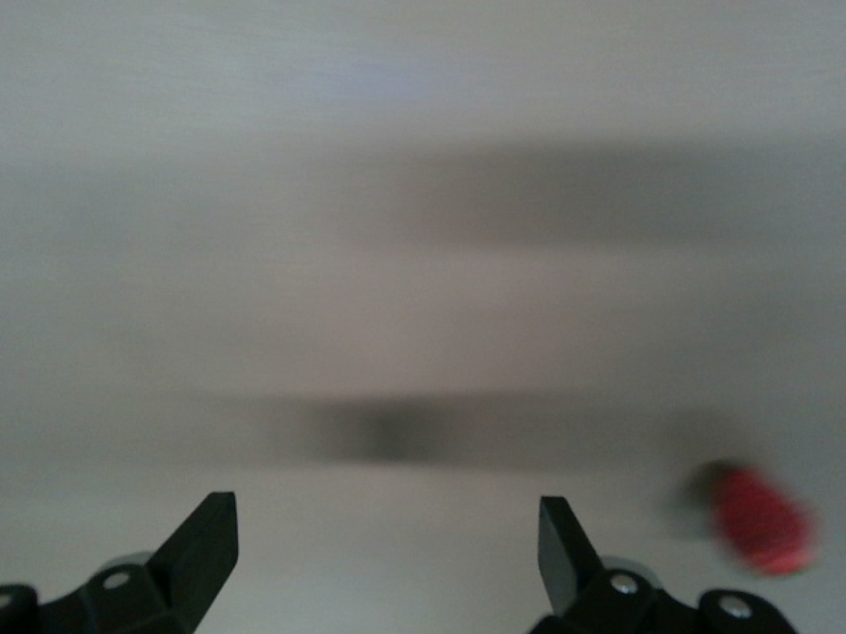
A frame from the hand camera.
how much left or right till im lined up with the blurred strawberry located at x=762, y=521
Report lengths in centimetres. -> 12.9cm right, more or less.
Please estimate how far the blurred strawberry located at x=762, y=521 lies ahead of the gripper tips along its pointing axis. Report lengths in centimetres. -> Estimated 1.2cm.
